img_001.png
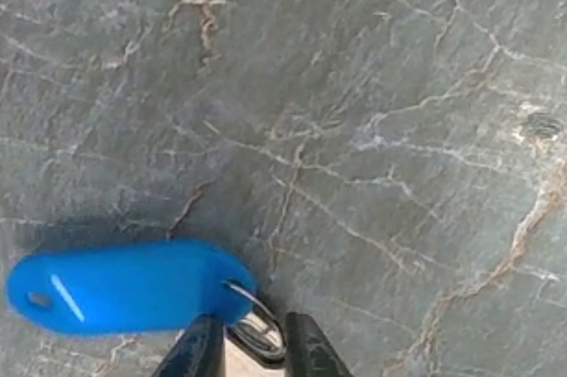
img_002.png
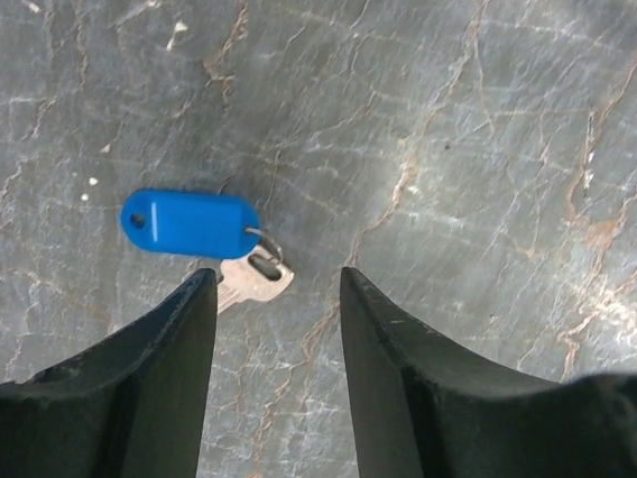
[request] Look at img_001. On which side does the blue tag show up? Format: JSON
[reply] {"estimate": "left"}
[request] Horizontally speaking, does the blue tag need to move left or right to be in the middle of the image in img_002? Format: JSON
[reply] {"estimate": "right"}
